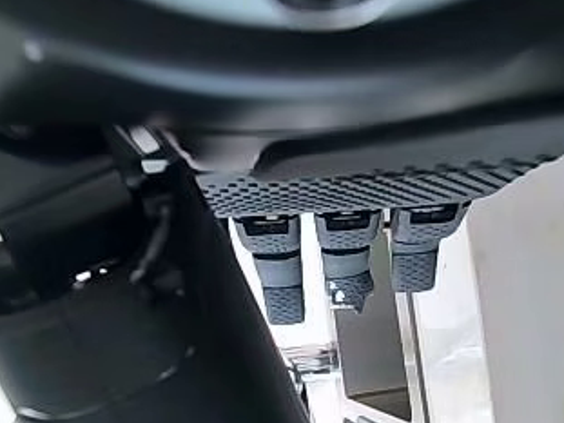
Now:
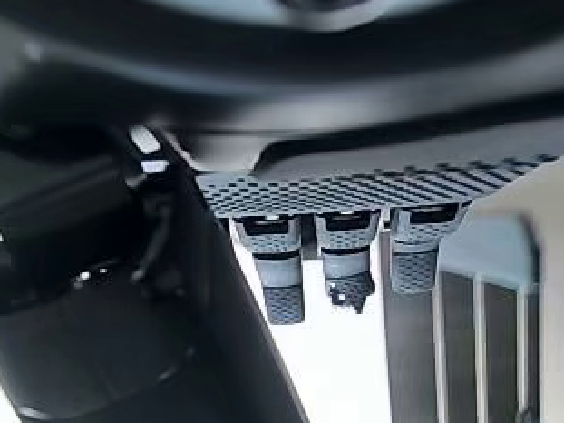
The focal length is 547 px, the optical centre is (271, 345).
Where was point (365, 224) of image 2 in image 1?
on the gripper
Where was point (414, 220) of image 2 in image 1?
on the gripper
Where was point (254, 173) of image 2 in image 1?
on the gripper
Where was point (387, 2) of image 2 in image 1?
on the gripper
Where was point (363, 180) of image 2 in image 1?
on the gripper
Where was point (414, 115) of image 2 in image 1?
on the gripper
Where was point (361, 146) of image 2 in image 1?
on the gripper
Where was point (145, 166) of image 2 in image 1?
on the gripper
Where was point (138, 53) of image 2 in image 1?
on the gripper
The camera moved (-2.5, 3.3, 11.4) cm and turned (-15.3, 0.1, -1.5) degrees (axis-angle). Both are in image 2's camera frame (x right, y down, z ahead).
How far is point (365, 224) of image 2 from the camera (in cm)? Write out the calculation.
In image 1: it moves with the camera, so can't triangulate
Estimated depth ~ 14.5 cm
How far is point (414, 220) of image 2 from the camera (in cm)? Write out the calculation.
In image 1: it moves with the camera, so can't triangulate
Estimated depth ~ 14.3 cm
